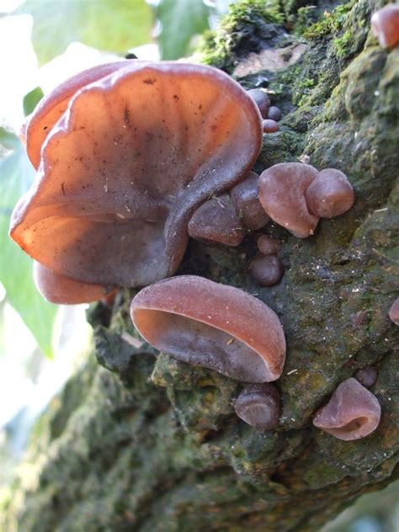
The brown fungus cap near 135,171 appears at a camera distance of 196 mm.
